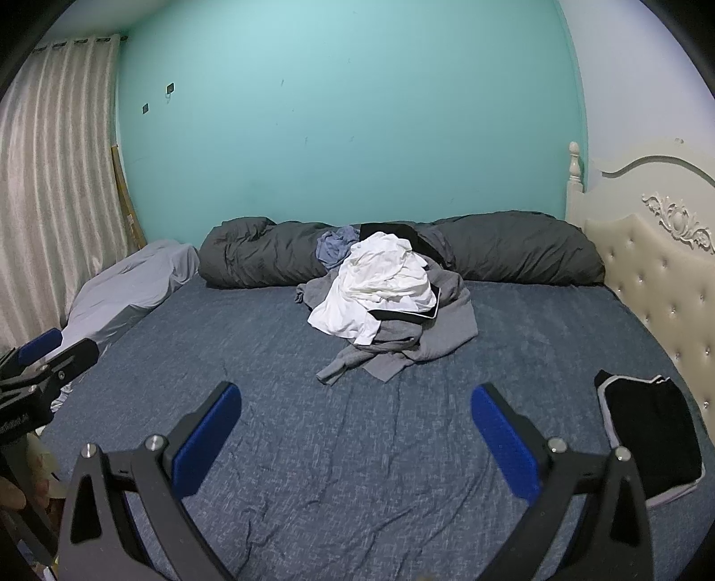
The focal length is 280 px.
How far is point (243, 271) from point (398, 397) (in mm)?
788

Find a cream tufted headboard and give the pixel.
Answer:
(661, 277)

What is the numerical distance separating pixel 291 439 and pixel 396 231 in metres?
0.763

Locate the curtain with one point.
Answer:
(53, 179)

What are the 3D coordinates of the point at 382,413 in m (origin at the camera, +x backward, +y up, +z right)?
(-0.567, -0.229, 0.053)

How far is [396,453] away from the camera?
0.479 metres

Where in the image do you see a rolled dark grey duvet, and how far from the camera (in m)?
(514, 250), 0.854 m

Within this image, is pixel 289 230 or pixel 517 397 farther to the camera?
pixel 289 230

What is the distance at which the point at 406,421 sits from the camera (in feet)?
1.767

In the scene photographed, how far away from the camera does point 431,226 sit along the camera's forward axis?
3.356 ft

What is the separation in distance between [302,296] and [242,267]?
0.975ft

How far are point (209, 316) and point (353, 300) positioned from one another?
0.599 m

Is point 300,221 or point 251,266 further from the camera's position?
point 300,221

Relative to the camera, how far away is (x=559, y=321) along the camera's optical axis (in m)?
0.694

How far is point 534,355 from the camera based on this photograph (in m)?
0.609

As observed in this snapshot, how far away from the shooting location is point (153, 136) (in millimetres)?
1060

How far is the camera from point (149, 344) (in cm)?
83.6

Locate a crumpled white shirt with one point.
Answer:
[380, 286]

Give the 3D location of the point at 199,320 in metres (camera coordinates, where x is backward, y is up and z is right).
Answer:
(-0.950, -0.049, -0.618)

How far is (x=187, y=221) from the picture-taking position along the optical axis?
1361mm

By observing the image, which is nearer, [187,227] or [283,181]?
[283,181]

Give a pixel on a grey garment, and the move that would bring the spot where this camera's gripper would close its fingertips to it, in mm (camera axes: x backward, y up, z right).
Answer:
(415, 340), offset (-558, -46, 146)
